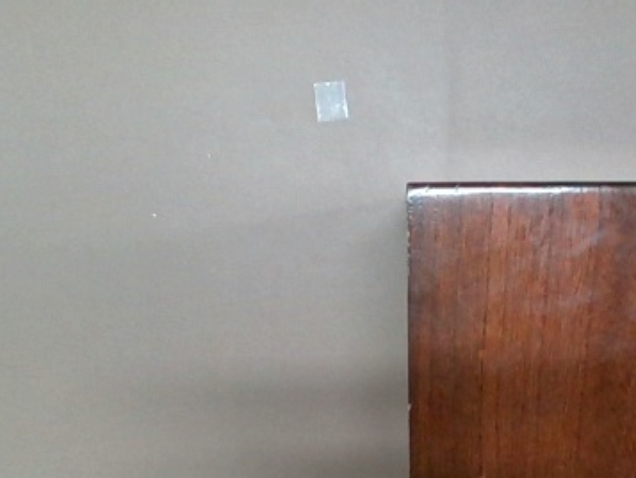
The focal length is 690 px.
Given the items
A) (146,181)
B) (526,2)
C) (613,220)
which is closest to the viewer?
(613,220)

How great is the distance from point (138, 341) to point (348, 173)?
21.8cm

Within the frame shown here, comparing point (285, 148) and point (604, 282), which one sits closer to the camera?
point (604, 282)

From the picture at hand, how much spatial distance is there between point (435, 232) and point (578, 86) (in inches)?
10.52

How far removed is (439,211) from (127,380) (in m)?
0.348

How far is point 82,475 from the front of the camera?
588mm

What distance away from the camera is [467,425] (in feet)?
1.113

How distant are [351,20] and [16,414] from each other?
0.418 meters

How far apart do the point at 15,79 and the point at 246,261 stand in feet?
0.747

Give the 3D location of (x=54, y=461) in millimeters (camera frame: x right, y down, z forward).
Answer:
(-217, 185, 591)

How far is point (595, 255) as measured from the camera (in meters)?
0.331

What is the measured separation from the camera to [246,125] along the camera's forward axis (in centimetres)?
56.4

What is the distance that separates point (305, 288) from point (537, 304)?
0.256m

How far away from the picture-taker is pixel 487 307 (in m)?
0.337

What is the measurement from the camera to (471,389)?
1.112ft

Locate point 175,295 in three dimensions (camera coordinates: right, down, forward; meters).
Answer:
(-0.113, 0.046, 0.574)

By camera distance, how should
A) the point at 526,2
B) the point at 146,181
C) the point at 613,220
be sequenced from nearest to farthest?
the point at 613,220 < the point at 526,2 < the point at 146,181

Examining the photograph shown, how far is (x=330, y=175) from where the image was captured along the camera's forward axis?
1.826 feet

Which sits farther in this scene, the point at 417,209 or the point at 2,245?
the point at 2,245

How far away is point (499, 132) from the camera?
539 mm

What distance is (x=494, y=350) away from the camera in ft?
1.106

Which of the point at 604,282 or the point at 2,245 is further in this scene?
the point at 2,245

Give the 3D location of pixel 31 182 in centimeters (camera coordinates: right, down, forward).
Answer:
(-22.4, -4.3, 58.6)
